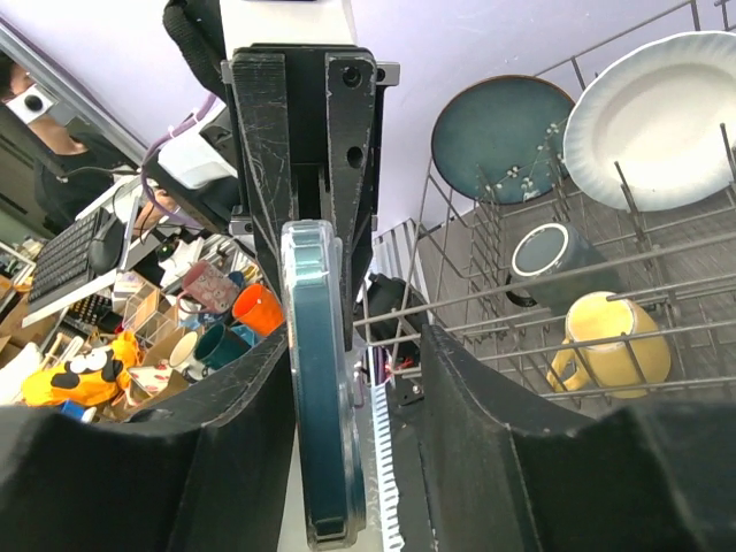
far object the surface at x=15, y=265 vs the surface at x=460, y=61: the surface at x=15, y=265
far object the surface at x=146, y=395 vs the surface at x=213, y=21: the surface at x=146, y=395
far object the surface at x=70, y=447 vs the surface at x=270, y=251: the surface at x=270, y=251
the surface at x=270, y=251 ↔ the surface at x=460, y=61 distance: 0.637 meters
the surface at x=303, y=271 camera distance: 0.087 meters
